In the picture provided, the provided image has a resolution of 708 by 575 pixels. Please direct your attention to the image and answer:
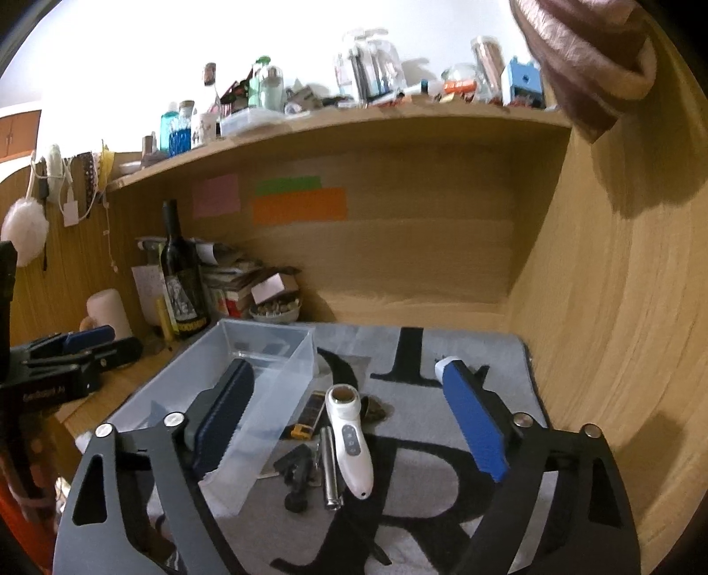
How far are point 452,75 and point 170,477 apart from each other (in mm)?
465

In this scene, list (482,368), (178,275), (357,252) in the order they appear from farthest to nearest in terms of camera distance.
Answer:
(357,252), (178,275), (482,368)

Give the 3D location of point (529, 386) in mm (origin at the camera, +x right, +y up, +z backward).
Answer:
(254, -130, -305)

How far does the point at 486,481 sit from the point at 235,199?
0.654 meters

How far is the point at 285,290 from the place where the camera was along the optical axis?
1.705 feet

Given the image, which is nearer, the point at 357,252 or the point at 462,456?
the point at 462,456

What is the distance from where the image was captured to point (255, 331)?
1.302ft

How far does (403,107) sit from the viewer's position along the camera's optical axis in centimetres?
22.6

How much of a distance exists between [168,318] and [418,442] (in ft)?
1.749

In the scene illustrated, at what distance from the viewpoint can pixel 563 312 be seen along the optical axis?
0.249 metres

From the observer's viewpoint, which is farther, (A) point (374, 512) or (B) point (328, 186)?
(B) point (328, 186)

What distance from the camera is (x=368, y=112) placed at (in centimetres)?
23.7

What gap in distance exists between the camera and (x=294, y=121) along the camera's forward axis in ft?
0.845

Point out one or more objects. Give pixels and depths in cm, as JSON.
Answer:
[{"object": "grey lettered mat", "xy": [421, 398], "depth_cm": 33.3}]

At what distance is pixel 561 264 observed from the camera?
0.257m

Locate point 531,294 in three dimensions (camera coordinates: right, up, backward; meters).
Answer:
(0.285, 0.000, -0.355)

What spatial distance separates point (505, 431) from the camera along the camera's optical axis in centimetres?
6.3

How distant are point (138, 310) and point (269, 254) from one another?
34.8cm
